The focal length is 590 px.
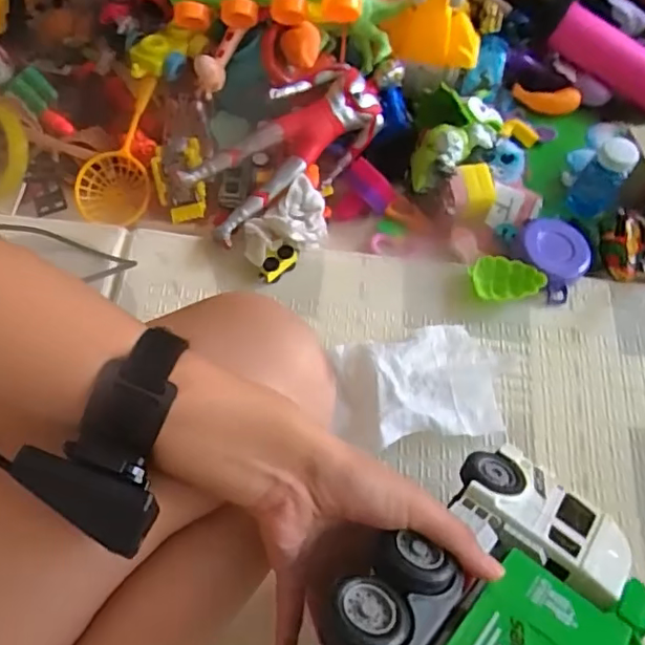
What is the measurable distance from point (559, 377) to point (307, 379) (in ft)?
0.866

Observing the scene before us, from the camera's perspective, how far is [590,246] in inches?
22.52

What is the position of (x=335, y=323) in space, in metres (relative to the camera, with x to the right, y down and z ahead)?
(0.010, 0.001, 0.533)

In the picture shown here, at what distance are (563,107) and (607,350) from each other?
290 mm

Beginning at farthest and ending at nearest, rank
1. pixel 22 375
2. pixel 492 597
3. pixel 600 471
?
pixel 600 471, pixel 492 597, pixel 22 375

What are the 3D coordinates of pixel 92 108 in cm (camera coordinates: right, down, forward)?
(-24.5, -22.8, 61.7)

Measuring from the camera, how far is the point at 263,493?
0.954 feet

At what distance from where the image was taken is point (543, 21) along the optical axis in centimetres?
69.9

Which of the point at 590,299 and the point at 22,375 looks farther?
the point at 590,299

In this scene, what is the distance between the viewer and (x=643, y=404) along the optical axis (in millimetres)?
519

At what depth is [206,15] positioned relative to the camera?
0.568 m

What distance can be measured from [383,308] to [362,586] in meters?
0.296

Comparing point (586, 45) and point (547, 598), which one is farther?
point (586, 45)

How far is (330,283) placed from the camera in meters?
0.556

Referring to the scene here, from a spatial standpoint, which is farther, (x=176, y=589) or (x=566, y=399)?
(x=566, y=399)

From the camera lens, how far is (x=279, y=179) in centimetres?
57.0

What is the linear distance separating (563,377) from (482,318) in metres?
0.084

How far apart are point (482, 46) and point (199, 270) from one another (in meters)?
0.375

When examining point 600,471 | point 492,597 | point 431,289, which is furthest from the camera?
point 431,289

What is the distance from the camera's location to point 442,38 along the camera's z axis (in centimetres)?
59.2

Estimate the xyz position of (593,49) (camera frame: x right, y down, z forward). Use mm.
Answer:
(291, -295, 674)

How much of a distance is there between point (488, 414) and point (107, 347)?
0.329 m

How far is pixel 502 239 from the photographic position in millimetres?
594
